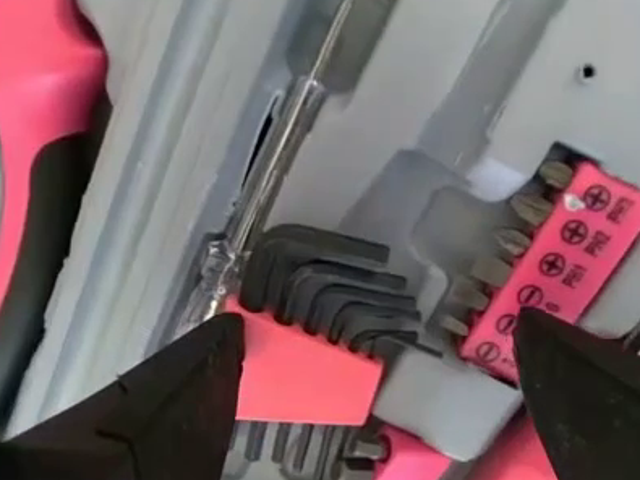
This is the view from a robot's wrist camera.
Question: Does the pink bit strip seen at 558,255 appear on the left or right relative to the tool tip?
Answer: right

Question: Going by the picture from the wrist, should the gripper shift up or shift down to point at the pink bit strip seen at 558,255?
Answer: up

